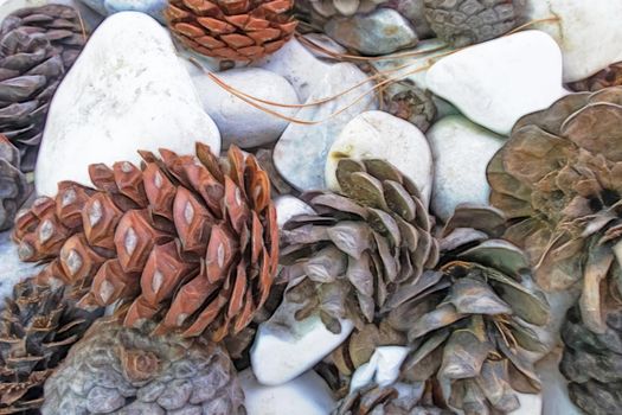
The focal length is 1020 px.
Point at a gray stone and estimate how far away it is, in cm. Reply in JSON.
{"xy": [322, 134], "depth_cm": 33.8}
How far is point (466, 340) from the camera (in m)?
0.294
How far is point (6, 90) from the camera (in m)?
0.330
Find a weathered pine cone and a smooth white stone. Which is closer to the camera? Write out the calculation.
Weathered pine cone: pixel (164, 238), depth ≈ 28.4 cm
Smooth white stone: pixel (121, 102), depth ≈ 32.4 cm
Depths: 28.4 < 32.4
Closer: weathered pine cone
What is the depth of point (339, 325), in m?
0.302
